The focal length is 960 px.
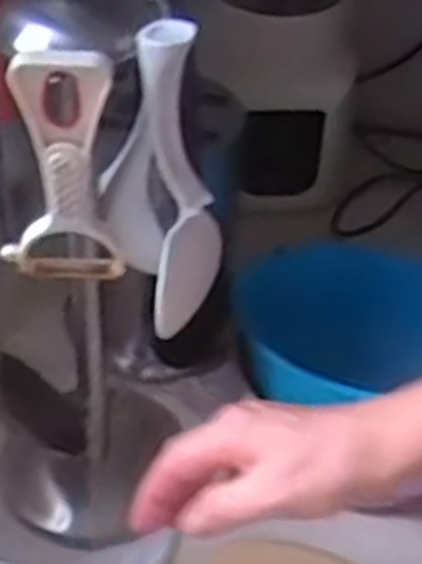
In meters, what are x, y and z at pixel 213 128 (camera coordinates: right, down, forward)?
(0.002, -0.114, 0.706)

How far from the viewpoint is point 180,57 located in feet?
1.538

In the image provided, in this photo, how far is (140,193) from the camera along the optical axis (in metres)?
0.580

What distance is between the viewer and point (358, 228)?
961mm

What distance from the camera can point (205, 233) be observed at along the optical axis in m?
0.563

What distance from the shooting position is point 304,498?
1.575 feet

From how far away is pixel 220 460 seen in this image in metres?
0.511

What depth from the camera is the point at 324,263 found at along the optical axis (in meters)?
0.782

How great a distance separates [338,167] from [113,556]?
45.9 cm

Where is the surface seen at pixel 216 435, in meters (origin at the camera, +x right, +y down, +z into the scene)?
(0.003, 0.079, 0.508)

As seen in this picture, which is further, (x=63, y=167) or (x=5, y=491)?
(x=5, y=491)

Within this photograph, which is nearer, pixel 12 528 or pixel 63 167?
pixel 63 167

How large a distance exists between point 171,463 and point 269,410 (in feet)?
0.202

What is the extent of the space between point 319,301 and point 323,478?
296 millimetres

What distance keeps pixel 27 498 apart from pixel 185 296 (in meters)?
0.242

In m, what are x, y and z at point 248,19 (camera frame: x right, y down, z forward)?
(0.036, -0.251, 0.895)

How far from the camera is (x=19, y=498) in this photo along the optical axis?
2.370ft

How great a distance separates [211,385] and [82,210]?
33.0 cm

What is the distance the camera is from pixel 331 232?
3.176 feet

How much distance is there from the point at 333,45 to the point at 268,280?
0.976 feet
